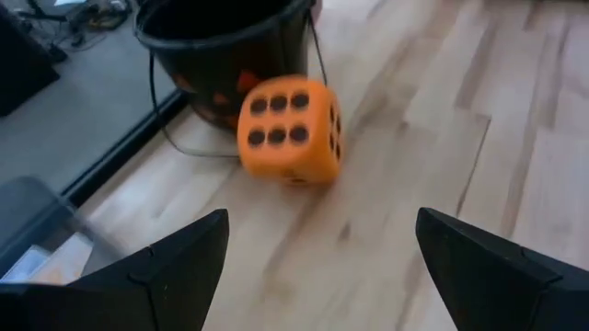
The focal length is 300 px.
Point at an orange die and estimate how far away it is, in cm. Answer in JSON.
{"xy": [290, 130], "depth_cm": 24.1}
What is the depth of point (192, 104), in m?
0.325
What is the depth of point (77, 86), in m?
2.238
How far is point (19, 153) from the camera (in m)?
1.886
